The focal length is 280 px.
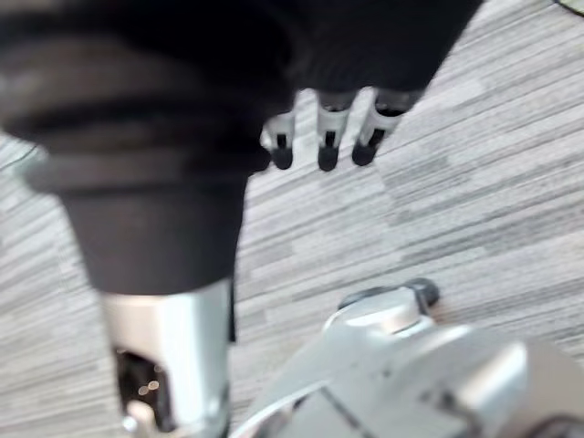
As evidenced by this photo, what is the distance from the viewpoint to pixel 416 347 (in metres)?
0.17

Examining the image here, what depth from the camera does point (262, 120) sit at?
0.06 m

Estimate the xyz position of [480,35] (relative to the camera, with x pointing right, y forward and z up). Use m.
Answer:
(0.379, 0.522, 0.375)

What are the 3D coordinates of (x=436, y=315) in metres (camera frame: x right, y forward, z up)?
(0.272, 0.490, -0.154)

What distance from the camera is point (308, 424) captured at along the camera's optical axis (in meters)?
0.15

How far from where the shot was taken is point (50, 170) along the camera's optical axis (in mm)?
65

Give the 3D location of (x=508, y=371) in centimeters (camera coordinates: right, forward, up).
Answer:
(10.7, 12.9, -6.8)

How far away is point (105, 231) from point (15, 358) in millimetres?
1255

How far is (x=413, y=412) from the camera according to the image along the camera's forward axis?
0.13 metres

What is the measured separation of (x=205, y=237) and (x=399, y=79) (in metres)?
0.06

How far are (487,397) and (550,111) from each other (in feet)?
1.92

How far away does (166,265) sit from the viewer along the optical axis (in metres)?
0.07

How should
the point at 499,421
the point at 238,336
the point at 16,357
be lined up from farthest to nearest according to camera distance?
the point at 16,357 > the point at 238,336 > the point at 499,421

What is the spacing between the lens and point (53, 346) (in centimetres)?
82.5

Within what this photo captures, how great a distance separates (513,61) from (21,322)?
1478mm

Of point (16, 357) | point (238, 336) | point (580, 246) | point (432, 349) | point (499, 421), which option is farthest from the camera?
point (16, 357)

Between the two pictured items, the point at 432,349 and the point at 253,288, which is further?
the point at 253,288

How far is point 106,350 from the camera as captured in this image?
75.1 cm

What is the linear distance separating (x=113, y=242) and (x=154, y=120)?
0.03 meters

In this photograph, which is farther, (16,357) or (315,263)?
(16,357)

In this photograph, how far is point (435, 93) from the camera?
0.54m

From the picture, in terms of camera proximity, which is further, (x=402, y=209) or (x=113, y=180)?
(x=402, y=209)

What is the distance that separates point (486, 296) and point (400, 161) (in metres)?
0.28
